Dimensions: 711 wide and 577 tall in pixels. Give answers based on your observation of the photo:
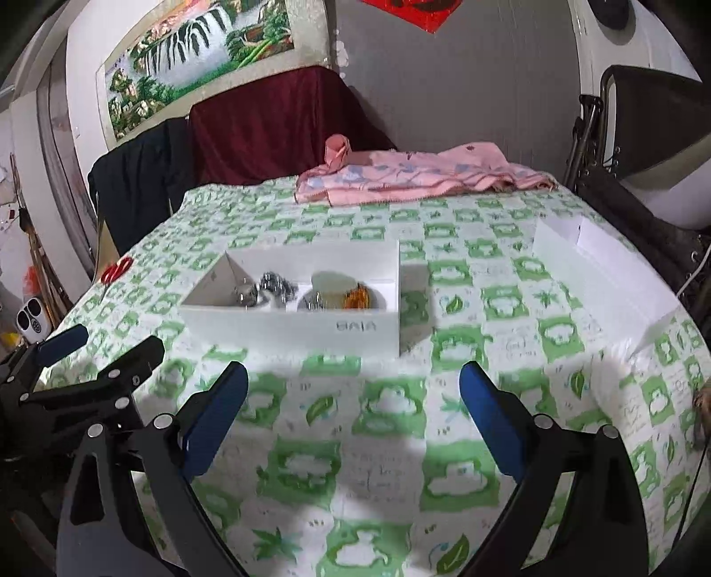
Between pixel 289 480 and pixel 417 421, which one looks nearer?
pixel 289 480

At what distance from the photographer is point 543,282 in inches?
8.95

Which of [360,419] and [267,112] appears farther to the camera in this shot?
[267,112]

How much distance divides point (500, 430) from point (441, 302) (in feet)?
0.54

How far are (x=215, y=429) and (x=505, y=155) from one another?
89.6cm

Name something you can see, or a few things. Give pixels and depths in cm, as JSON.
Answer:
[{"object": "white box", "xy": [289, 324], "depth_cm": 18.6}, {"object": "green-patterned tabletop", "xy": [391, 448], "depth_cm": 13.8}]

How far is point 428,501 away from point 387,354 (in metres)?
0.11

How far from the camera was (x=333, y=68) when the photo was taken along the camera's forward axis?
60.0cm

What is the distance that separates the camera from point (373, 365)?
0.19 meters

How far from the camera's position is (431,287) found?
0.25m

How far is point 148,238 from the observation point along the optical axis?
1.617 ft

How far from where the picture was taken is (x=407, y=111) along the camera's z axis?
65.5cm

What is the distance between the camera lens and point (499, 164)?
58.5 cm

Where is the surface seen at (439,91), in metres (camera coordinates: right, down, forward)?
(0.245, -0.565, 0.594)

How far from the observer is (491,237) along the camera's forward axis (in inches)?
12.06

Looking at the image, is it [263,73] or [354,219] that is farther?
[263,73]

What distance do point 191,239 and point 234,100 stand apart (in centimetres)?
40.3

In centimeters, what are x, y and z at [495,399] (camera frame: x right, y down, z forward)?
(4.9, 3.7, 7.9)
